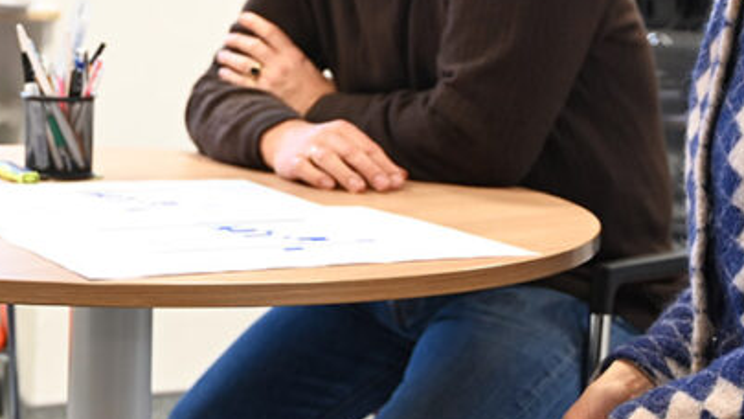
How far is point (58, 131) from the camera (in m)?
1.759
